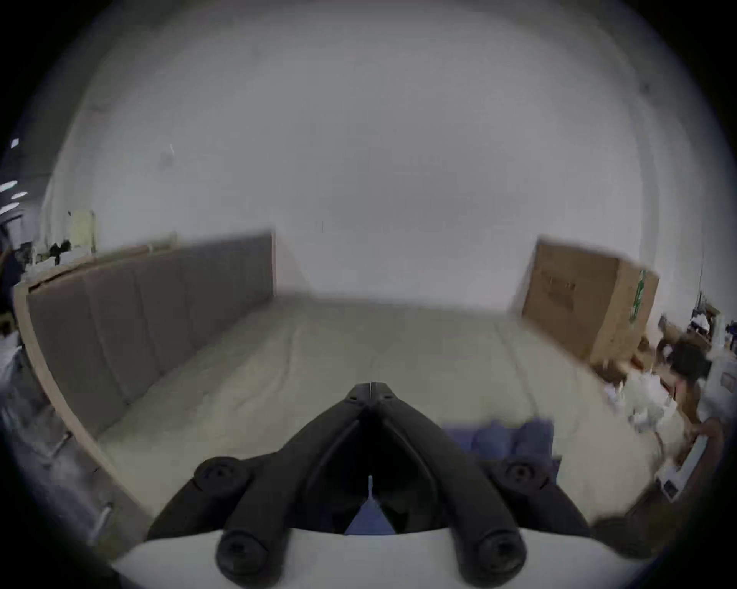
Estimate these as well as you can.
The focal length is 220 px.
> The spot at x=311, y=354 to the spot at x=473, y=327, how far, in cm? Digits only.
72.5
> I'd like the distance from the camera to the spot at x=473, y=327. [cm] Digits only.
93.7
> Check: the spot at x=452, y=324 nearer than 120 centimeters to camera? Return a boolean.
True
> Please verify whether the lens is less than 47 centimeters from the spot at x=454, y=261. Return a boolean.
False
